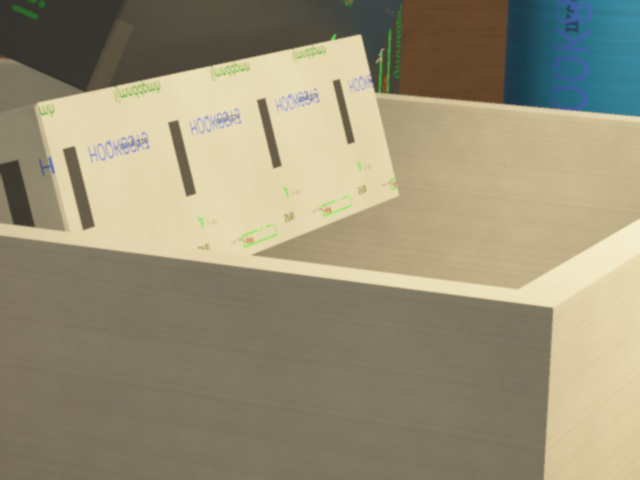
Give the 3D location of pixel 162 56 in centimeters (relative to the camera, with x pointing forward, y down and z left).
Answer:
(61.8, -5.3, 4.6)

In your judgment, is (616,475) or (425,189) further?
(425,189)

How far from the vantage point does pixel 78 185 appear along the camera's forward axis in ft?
1.81

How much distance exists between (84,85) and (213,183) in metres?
0.05

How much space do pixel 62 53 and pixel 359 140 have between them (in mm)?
148

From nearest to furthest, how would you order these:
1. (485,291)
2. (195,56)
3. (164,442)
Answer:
1. (485,291)
2. (164,442)
3. (195,56)

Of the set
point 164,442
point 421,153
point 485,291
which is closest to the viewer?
point 485,291

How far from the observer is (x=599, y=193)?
754 mm

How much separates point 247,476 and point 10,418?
0.215 ft

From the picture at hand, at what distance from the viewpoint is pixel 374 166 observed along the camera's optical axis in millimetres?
717

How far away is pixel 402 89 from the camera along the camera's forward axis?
4.54 m

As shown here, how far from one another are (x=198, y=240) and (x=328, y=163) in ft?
0.31

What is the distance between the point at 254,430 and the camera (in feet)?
1.63

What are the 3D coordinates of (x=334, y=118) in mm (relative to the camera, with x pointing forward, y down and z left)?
(696, -40, -5)

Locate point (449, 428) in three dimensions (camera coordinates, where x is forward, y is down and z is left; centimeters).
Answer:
(47.7, 4.2, -2.9)

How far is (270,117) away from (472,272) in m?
0.15

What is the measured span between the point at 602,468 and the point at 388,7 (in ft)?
0.93

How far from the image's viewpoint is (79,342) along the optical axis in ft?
1.68

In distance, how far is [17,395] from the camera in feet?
1.72

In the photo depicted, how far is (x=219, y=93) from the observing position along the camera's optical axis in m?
0.63

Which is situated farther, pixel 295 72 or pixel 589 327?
pixel 295 72

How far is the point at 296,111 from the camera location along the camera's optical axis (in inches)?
26.45
